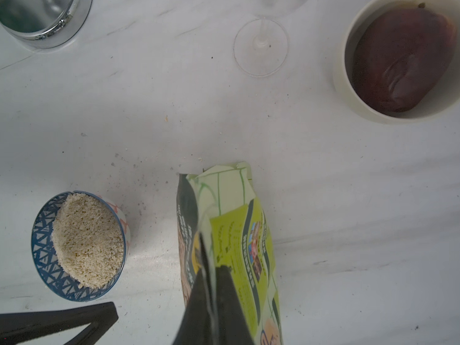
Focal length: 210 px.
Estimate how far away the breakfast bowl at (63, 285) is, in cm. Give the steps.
True size ~ 11.8 cm
Opposite edges: (61, 296), (95, 194)
Size in pixels = sqrt((95 - 61)**2 + (296 - 194)**2) = 108 px
Depth = focal length * true size / size in pixels = 210 * 11.8 / 108 = 22.9 cm
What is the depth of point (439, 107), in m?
0.186
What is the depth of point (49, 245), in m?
0.251
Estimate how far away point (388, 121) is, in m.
0.192
